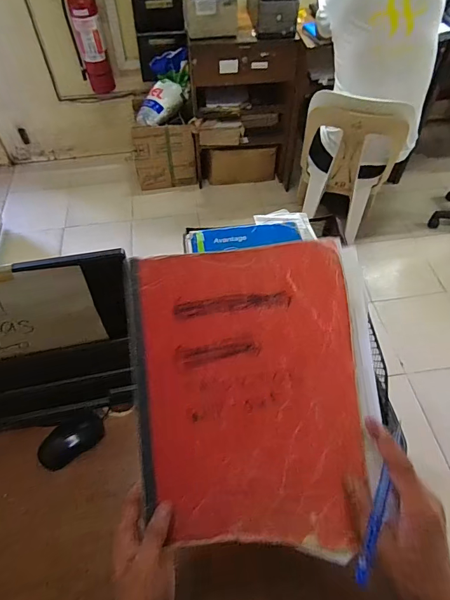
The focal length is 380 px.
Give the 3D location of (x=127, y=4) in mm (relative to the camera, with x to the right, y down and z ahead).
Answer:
(-521, -1580, 2023)

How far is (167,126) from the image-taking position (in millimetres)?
2218

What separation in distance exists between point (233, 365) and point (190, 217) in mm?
2049

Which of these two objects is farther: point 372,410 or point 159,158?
point 159,158

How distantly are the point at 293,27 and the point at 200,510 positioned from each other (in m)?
2.075

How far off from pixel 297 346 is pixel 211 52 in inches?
76.48

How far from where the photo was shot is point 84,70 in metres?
2.210

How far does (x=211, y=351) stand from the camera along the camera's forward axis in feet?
1.339

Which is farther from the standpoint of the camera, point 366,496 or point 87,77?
point 87,77

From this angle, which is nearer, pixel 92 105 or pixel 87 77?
pixel 87 77

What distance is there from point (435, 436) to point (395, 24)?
156.7cm

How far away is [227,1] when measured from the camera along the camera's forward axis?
1710 millimetres

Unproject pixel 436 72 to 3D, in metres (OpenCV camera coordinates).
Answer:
(1.089, -1.168, 1.949)

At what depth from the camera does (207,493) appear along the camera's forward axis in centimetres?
40.1

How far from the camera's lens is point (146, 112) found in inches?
87.81

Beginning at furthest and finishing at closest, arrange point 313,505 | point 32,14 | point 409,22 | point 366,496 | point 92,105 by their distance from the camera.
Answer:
point 92,105, point 32,14, point 409,22, point 313,505, point 366,496

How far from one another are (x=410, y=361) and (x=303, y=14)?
5.991 feet

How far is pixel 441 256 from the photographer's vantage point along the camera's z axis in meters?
2.201

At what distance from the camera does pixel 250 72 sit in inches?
76.93

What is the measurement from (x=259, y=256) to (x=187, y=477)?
0.247 metres

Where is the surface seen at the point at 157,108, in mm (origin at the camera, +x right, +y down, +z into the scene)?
(-393, -1122, 2217)

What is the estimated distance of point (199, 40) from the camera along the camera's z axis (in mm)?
1831

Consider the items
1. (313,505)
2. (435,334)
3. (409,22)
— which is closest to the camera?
(313,505)
